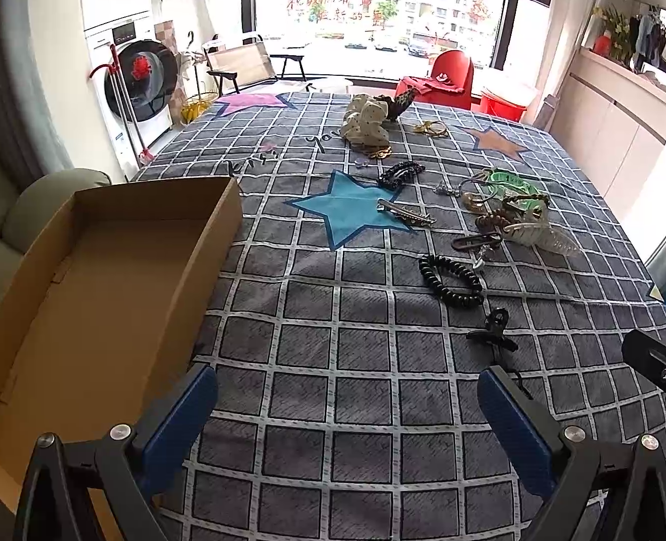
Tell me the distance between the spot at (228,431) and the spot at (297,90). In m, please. Looks like 1.669 metres.
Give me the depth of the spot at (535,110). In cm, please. The spot at (535,110) sits about 155.6 centimetres away.
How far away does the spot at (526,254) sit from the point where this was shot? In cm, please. Looks like 28.2 centimetres.
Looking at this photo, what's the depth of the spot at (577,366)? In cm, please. Around 19.9 centimetres.
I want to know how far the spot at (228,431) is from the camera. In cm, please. Approximately 17.4 centimetres.
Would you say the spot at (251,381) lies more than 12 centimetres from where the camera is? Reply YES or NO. YES.
